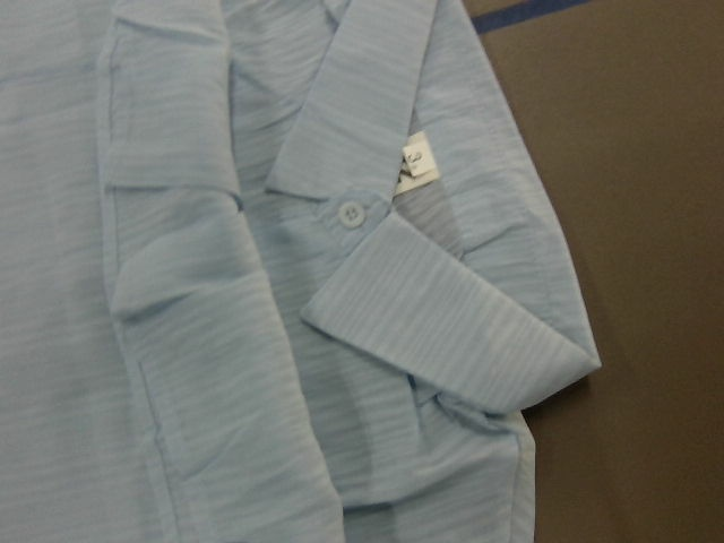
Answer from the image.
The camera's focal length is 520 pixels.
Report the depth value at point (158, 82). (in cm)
Roughly 26.5cm.
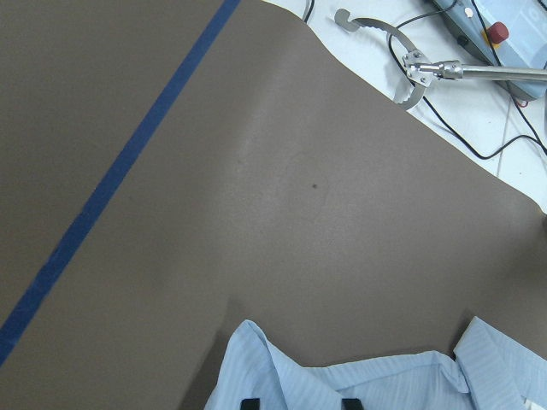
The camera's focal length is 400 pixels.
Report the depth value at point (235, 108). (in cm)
Roughly 28.5cm.
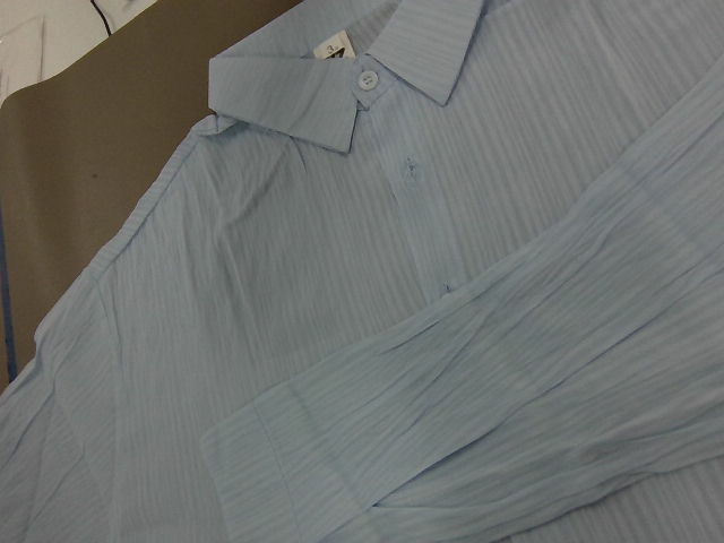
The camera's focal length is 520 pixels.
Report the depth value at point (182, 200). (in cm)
Roughly 37.7cm.
